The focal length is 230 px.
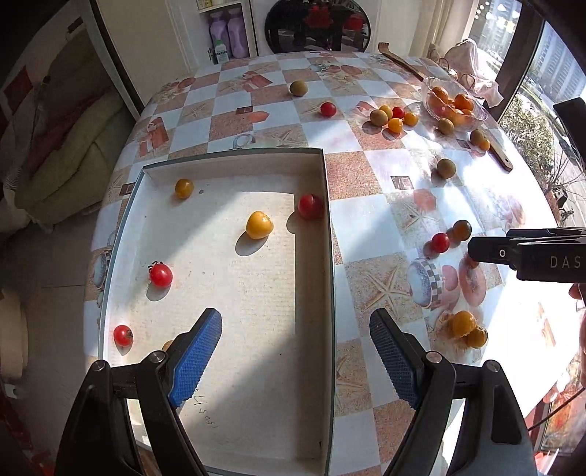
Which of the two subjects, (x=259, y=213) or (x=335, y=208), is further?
(x=335, y=208)

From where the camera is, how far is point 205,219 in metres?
0.218

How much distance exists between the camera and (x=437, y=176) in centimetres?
23.3

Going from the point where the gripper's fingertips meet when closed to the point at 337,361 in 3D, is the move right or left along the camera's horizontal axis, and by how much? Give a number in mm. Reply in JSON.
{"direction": "right", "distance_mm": 35}

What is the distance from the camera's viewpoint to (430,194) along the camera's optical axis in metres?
0.223

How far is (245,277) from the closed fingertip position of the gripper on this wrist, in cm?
7.7

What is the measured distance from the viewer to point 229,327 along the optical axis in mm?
177

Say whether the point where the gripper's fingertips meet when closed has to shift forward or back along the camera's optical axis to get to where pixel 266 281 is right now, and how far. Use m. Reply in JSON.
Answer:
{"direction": "forward", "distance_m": 0.061}

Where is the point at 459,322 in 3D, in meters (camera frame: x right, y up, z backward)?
(0.148, -0.065, -0.157)

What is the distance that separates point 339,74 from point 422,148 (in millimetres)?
230

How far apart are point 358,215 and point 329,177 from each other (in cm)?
5.4

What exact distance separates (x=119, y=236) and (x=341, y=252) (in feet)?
0.740

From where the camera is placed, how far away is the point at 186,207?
0.225 metres

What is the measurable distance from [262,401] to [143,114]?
20.03 inches

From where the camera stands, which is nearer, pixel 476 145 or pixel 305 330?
pixel 305 330

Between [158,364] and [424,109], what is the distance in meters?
0.458

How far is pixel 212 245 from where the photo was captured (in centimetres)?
20.6

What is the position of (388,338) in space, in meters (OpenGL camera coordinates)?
(0.041, -0.039, -0.089)

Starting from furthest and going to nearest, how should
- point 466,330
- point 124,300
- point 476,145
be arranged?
point 476,145, point 124,300, point 466,330

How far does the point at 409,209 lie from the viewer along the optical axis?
217 millimetres

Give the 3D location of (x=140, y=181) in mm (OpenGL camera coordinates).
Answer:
(-180, 81, -210)

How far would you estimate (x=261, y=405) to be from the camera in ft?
0.500

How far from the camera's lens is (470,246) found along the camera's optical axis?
137mm

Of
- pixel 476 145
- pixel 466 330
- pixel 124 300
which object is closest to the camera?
pixel 466 330

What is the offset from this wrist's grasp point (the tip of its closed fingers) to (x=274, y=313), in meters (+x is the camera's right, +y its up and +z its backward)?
(-0.017, -0.018, -0.051)

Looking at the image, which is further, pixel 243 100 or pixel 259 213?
pixel 243 100

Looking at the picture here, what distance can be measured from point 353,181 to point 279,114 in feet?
0.510
